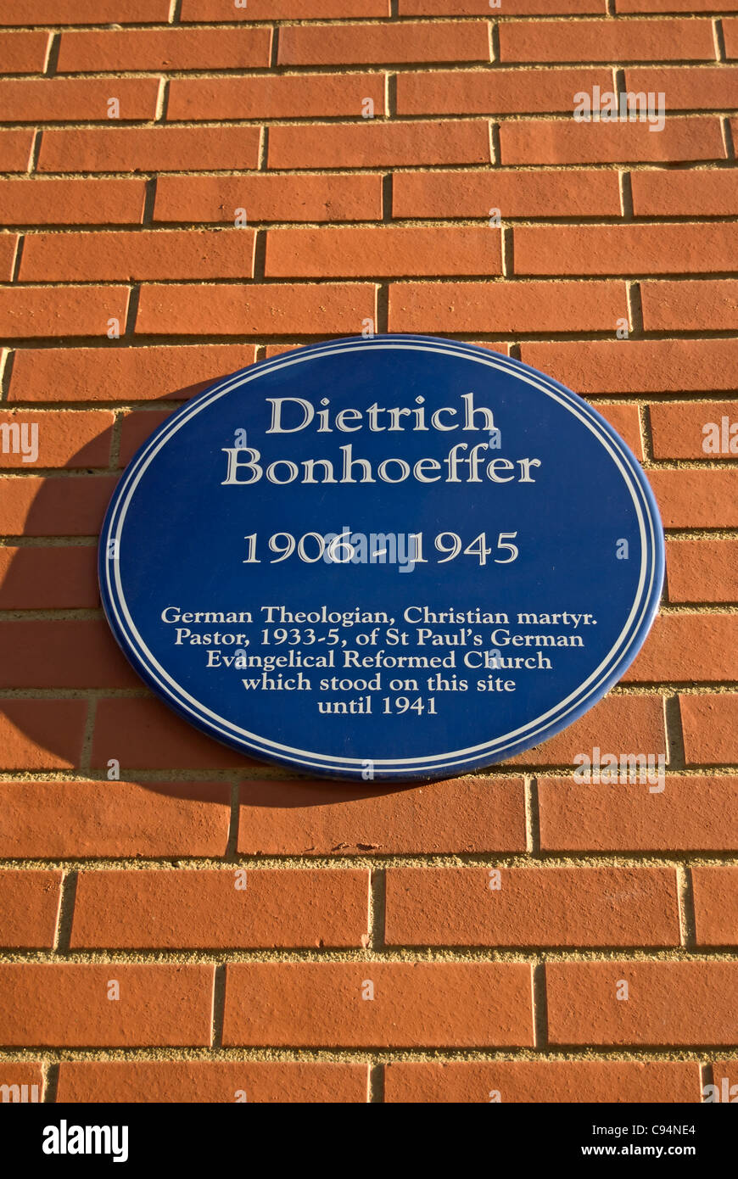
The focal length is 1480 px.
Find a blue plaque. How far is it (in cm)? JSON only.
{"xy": [382, 556], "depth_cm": 126.6}
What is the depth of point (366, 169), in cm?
144.5
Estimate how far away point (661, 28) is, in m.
1.488
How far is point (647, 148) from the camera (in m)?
1.442
